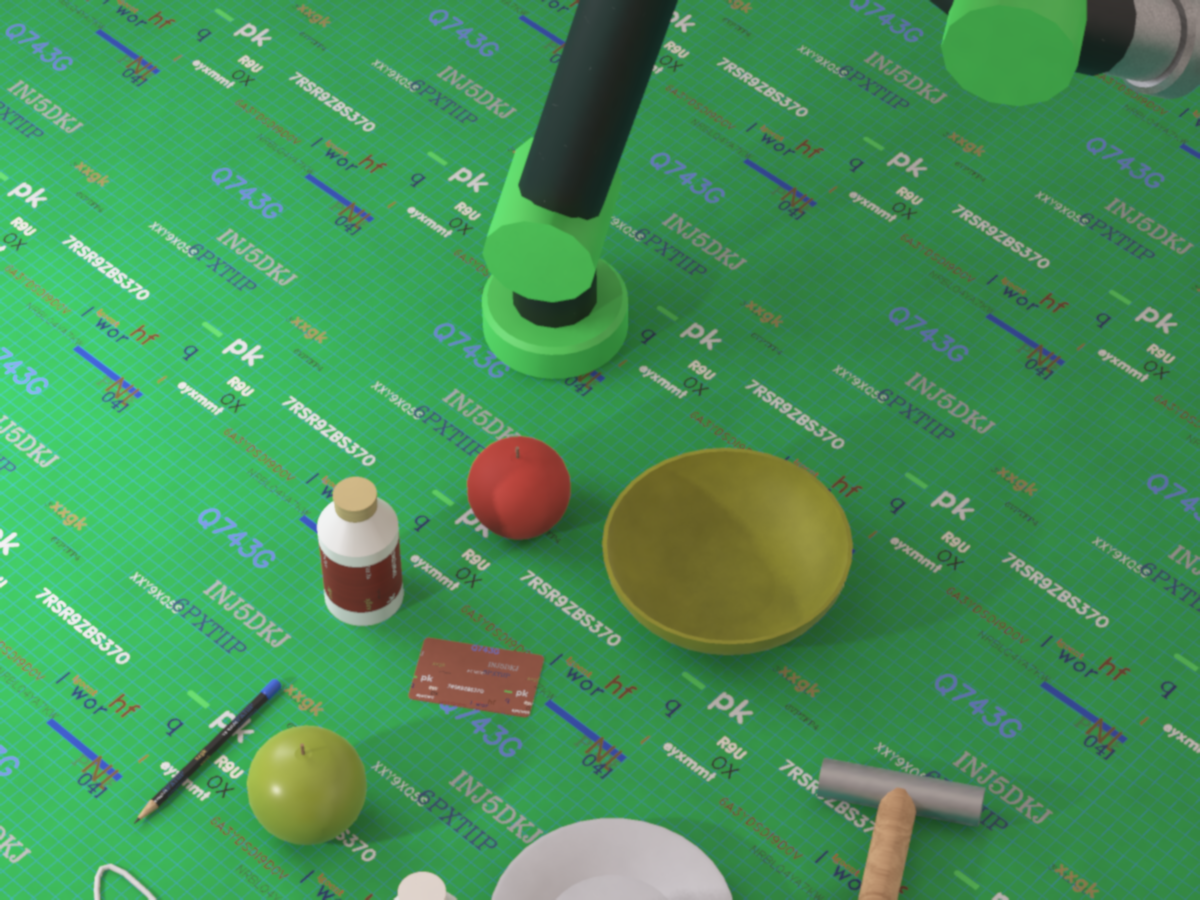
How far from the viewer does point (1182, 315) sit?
2712mm

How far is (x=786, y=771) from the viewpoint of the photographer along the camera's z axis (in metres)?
2.447

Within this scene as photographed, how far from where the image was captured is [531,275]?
260.1 cm

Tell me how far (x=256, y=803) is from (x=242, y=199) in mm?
603

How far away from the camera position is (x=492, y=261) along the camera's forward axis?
2.599 metres

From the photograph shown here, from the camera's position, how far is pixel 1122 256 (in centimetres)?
275.1

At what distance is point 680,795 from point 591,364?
0.384 m

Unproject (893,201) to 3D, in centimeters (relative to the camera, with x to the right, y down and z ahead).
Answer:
(22.8, -19.3, 279.0)

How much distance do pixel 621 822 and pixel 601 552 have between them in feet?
0.806

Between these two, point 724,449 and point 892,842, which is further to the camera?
point 724,449

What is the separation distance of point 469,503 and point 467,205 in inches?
12.76

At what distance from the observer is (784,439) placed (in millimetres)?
2636

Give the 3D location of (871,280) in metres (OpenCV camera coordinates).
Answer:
(0.207, -0.129, 2.737)

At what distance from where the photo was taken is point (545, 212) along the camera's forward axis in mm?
2563

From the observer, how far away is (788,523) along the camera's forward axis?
256.5 centimetres

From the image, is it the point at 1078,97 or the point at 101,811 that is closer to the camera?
the point at 101,811

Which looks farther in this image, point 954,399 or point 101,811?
point 954,399
